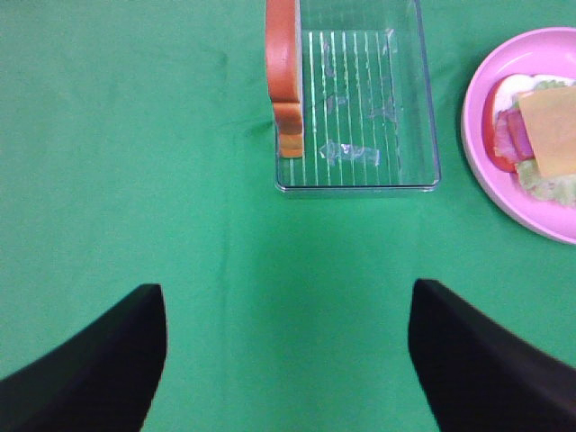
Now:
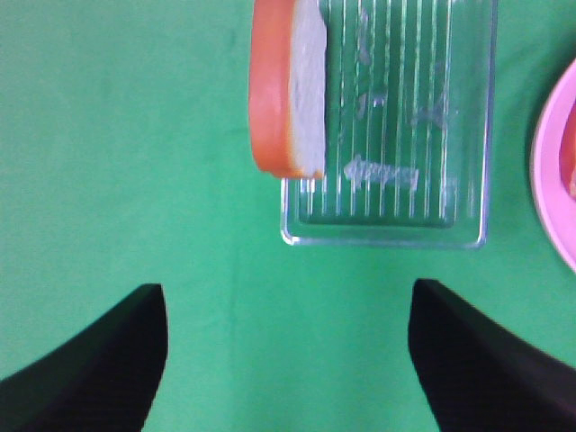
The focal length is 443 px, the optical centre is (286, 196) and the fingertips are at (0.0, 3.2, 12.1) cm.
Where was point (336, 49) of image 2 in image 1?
[306, 67]
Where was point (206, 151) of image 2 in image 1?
[201, 140]
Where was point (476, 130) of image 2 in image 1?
[418, 121]
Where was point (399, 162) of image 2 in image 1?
[363, 144]
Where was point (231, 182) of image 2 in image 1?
[223, 163]
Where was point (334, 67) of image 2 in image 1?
[305, 78]
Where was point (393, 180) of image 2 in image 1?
[360, 157]
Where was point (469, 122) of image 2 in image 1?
[412, 116]
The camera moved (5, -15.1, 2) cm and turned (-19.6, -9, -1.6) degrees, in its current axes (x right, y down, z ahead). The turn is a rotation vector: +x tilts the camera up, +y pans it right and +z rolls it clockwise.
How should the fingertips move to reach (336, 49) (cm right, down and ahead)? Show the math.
Match in image 1: (306, 67)
Lens distortion: small
Corrected for the turn = (306, 67) rotated by (19.6, 9, 1.6) degrees = (395, -128)
Parallax in y = -128 - 49 = -177 px
Pixels from centre = -128 - 196 = -324 px
Depth = (focal length * move down - pixels from centre * move ahead) / parallax = (443 * (-15.1) - (-324) * 2) / (-177) = (-6689.3 - (-648)) / (-177) = -6041.3 / (-177) = 34.1 cm
Right of the camera = (x - centre x) * depth / focal length = (336 - 286) * 34.1 / 443 = 3.8 cm
Down from the camera = (y - centre y) * depth / focal length = (49 - 196) * 34.1 / 443 = -11.3 cm
Offset = (right, down, depth) - fingertips = (3.8, -11.3, 34.1) - (0.0, 3.2, 12.1) = (3.8, -14.5, 22.0) cm
Between the fingers? no
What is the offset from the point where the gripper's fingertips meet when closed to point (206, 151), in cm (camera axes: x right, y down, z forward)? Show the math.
Match in image 1: (201, 140)
Lens distortion: small
Corrected for the turn = (201, 140) rotated by (19.6, 9, 1.6) degrees = (271, -27)
Parallax in y = -27 - 151 = -178 px
Pixels from centre = -27 - 196 = -223 px
Depth = (focal length * move down - pixels from centre * move ahead) / parallax = (443 * (-15.1) - (-223) * 2) / (-178) = (-6689.3 - (-446)) / (-178) = -6243.3 / (-178) = 35.1 cm
Right of the camera = (x - centre x) * depth / focal length = (206 - 286) * 35.1 / 443 = -6.3 cm
Down from the camera = (y - centre y) * depth / focal length = (151 - 196) * 35.1 / 443 = -3.6 cm
Offset = (right, down, depth) - fingertips = (-6.3, -3.6, 35.1) - (0.0, 3.2, 12.1) = (-6.3, -6.8, 23.0) cm
Between the fingers? no
